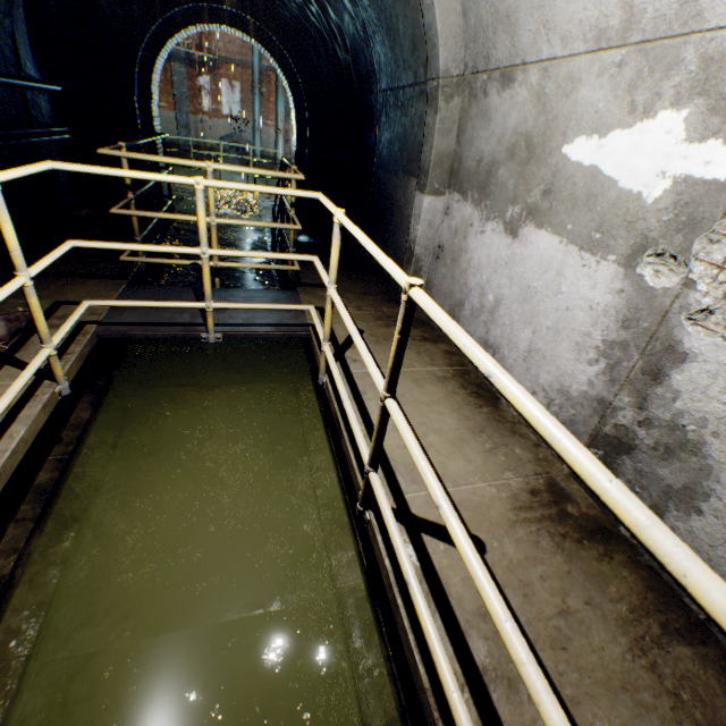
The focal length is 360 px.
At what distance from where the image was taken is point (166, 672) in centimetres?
202

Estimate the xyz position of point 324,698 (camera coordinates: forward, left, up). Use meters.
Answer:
(2.02, 0.21, -1.87)

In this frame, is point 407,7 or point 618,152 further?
point 407,7

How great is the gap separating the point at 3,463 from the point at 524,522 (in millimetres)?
2767

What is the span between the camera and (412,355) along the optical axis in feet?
11.2

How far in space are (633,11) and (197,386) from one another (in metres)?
4.44

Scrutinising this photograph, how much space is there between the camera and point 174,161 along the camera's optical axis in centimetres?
339

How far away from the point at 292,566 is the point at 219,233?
29.8 ft

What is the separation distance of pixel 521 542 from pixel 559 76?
2.76 meters

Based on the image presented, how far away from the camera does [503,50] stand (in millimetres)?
2650

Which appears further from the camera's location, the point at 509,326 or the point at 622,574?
the point at 509,326

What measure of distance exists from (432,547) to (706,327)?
1.62 metres

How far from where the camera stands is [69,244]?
2.56 m

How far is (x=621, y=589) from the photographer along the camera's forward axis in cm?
176

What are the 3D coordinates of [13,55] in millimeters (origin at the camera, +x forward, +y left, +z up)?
(4234, 4082, 3593)

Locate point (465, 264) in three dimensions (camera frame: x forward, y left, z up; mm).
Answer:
(3424, -968, 926)

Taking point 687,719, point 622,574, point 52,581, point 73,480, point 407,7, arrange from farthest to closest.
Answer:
point 407,7, point 73,480, point 52,581, point 622,574, point 687,719

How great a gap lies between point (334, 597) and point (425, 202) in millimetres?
3555

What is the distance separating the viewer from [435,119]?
335 cm

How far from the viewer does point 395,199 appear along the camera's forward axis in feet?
16.3

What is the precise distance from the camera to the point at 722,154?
5.02ft

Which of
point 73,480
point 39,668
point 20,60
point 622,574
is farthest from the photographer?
point 20,60

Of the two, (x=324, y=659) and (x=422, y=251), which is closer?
(x=324, y=659)
